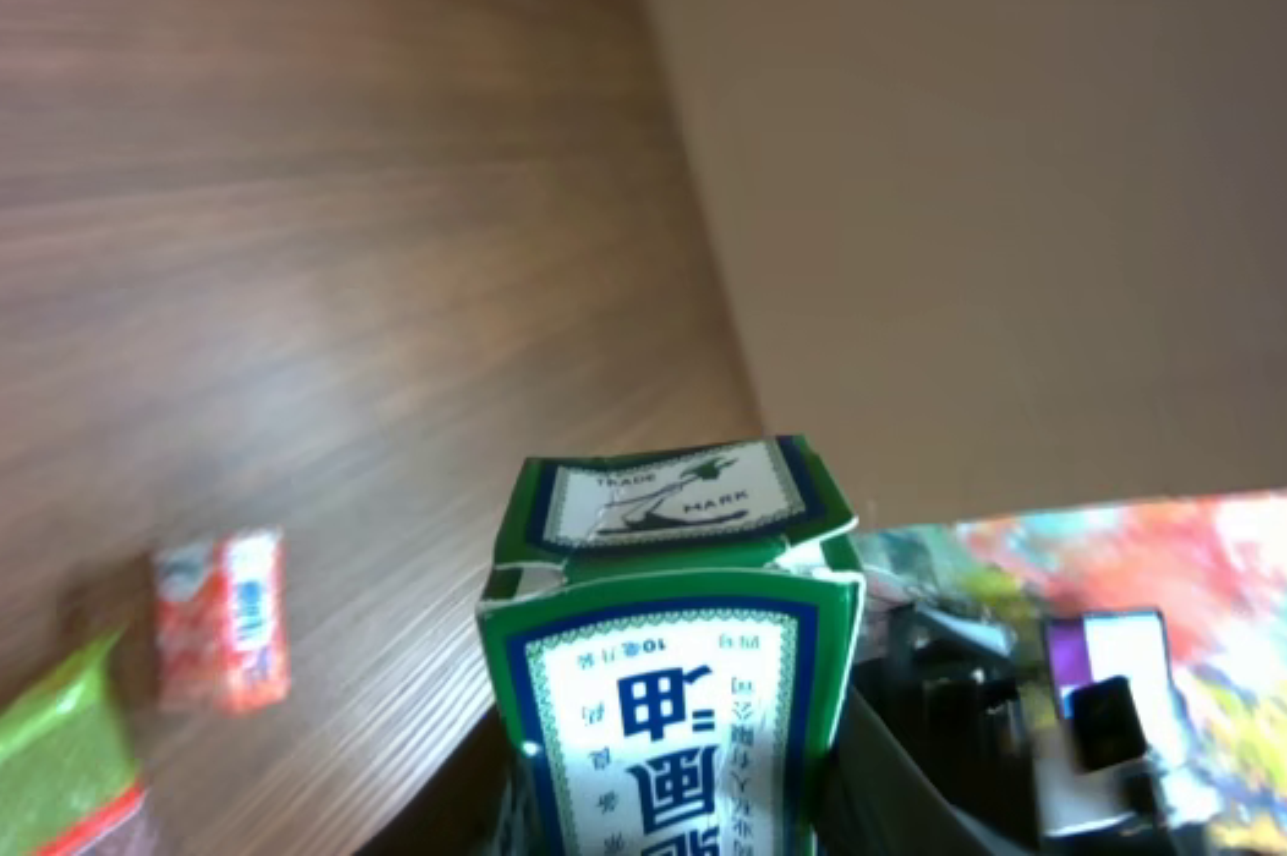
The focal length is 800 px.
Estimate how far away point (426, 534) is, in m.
0.499
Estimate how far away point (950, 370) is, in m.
0.916
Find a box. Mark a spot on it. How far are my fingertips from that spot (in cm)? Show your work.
Where the fingertips would meet: at (675, 699), depth ≈ 9.5 cm
Box: at (669, 612), depth ≈ 6.6 cm
Ahead = object depth − fingertip depth = 6.6 − 9.5 = -2.9 cm
Right of the fingertips ≈ 0.0 cm
Down from the fingertips ≈ -1.8 cm
Distance = √(ahead² + right² + down²) = √((-2.9)² + 0.0² + (-1.8)²) = 3.4 cm
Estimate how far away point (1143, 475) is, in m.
0.883
